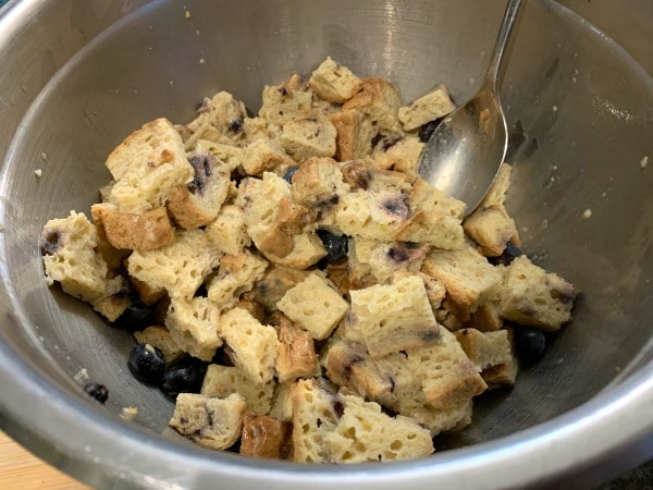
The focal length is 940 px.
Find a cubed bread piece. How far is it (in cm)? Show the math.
Position in the image: (410, 380)
Endpoints: (325, 362), (479, 392)
Apparent span = √((479 − 325)² + (392 − 362)²) = 157 px
Real span ≈ 4.7 cm
Distance from the camera = focal length × real span ÷ apparent span = 940 × 4.7 ÷ 157 = 28.1 cm
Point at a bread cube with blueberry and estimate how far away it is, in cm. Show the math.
Position in the image: (350, 429)
Endpoints: (293, 416), (432, 446)
Apparent span = √((432 − 293)² + (446 − 416)²) = 142 px
Real span ≈ 3.9 cm
Distance from the camera = focal length × real span ÷ apparent span = 940 × 3.9 ÷ 142 = 25.8 cm
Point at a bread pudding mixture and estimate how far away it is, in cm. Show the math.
Position in the image: (306, 271)
Endpoints: (53, 219), (558, 328)
Apparent span = √((558 − 53)² + (328 − 219)²) = 517 px
Real span ≈ 16.6 cm
Distance from the camera = focal length × real span ÷ apparent span = 940 × 16.6 ÷ 517 = 30.2 cm
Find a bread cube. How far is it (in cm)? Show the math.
Position in the image: (148, 168)
Endpoints: (121, 211), (173, 126)
Apparent span = √((173 − 121)² + (211 − 126)²) = 100 px
Real span ≈ 3.2 cm
Distance from the camera = focal length × real span ÷ apparent span = 940 × 3.2 ÷ 100 = 30.1 cm
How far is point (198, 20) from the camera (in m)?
0.33
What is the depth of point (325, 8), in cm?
34.9
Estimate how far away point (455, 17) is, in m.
0.34
